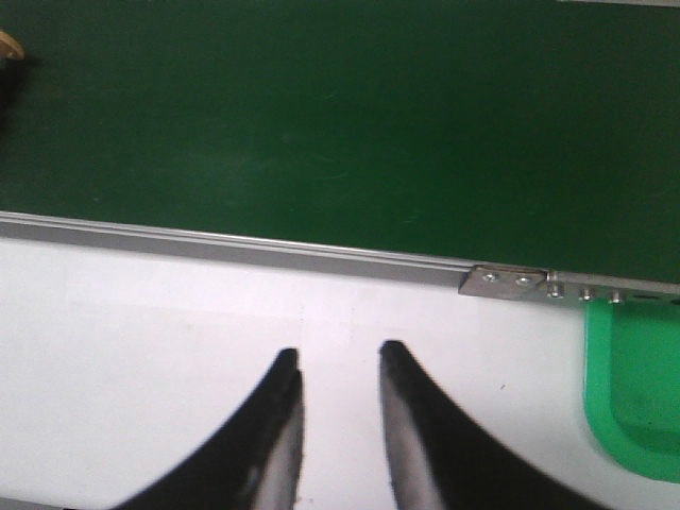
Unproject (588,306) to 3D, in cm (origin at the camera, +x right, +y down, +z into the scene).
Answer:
(13.7, 3.5, 28.7)

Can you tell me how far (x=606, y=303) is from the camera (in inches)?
11.26

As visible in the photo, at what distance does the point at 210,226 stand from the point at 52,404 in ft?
0.520

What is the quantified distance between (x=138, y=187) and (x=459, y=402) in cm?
21.6

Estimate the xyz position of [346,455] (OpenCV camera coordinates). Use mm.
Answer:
(6, 122, 302)

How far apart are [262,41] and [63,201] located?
140mm

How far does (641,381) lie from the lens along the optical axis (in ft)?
0.978

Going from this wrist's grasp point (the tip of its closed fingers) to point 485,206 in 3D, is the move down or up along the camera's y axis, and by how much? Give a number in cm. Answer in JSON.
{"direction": "up", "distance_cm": 5.0}

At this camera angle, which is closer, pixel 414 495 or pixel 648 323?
pixel 414 495

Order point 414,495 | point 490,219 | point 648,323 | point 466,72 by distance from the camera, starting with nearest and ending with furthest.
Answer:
point 414,495
point 490,219
point 466,72
point 648,323

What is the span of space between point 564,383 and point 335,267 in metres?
0.150

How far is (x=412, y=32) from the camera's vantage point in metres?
0.292

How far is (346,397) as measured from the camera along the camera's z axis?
0.310 metres

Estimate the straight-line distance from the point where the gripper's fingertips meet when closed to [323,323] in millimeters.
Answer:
208

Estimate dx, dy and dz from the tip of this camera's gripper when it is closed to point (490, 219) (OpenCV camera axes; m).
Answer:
(0.074, -0.044, 0.145)

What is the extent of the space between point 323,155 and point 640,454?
8.61 inches

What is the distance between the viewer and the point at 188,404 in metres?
0.316

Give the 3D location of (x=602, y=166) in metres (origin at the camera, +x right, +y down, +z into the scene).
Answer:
(0.133, -0.038, 0.264)

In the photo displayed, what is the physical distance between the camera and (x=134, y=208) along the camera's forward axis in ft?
0.911

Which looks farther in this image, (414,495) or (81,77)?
(81,77)

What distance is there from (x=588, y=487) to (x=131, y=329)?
0.281m

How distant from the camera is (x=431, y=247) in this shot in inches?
10.26

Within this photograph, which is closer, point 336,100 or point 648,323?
point 336,100

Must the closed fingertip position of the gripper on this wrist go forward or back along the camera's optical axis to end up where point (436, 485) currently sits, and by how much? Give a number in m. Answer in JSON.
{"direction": "back", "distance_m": 0.052}

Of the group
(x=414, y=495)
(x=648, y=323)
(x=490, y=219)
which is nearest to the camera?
(x=414, y=495)

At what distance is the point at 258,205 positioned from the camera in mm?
273

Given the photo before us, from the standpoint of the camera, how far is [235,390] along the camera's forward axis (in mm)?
316
